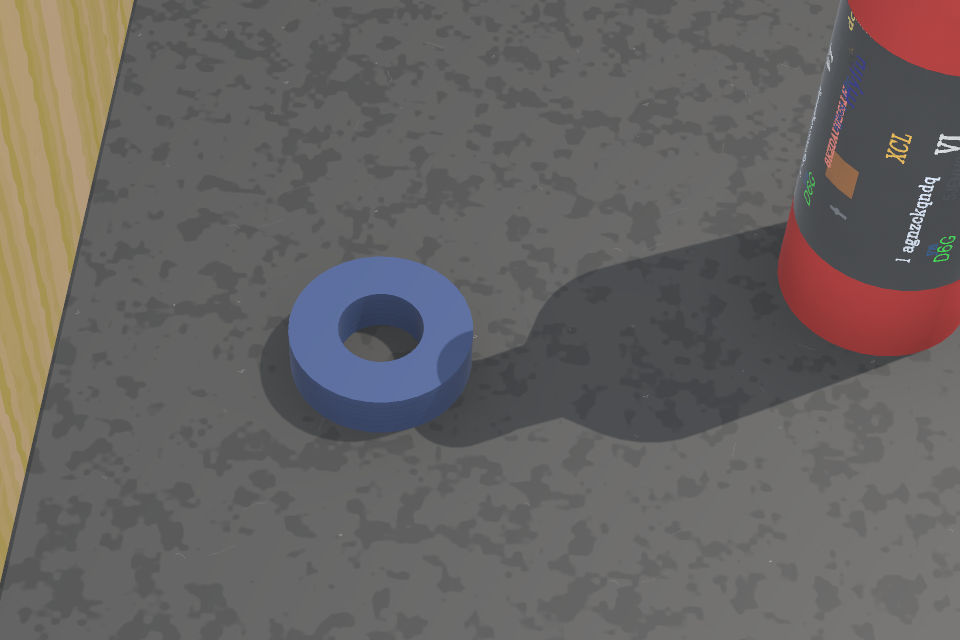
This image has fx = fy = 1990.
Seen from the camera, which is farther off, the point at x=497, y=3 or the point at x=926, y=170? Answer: point at x=497, y=3
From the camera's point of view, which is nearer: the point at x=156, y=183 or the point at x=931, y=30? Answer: point at x=931, y=30
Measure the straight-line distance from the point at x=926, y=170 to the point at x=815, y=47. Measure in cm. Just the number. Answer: 19.8
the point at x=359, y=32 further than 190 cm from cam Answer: No
